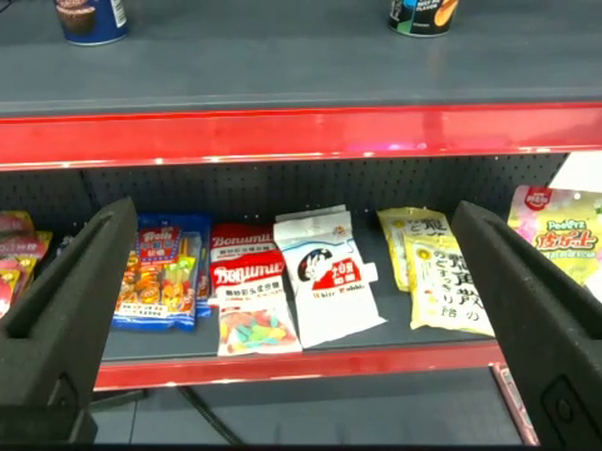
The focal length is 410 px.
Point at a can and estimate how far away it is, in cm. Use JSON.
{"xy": [413, 24], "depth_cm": 41.8}
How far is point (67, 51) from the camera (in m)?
0.401
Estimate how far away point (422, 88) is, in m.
0.334
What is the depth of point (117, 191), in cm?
74.8
